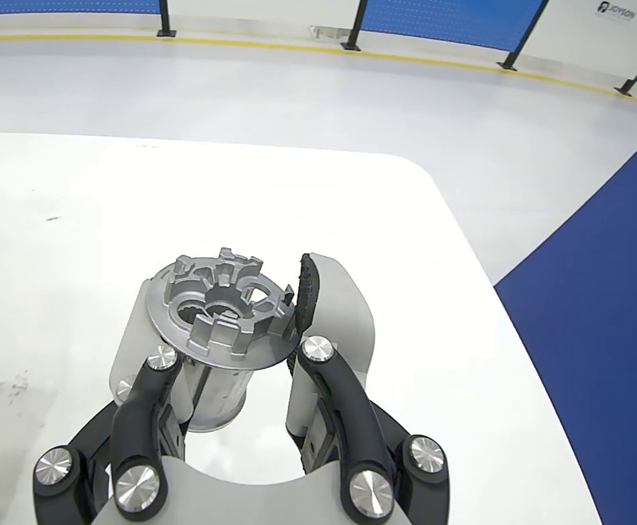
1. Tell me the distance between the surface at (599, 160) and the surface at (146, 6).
10.3ft.
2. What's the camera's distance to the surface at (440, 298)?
1.0ft.
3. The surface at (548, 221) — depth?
5.3ft.
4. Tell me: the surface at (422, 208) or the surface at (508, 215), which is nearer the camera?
The surface at (422, 208).
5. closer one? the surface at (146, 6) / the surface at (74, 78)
The surface at (74, 78).
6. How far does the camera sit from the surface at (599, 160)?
7.0ft.
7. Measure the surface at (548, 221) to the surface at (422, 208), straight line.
5.1ft.
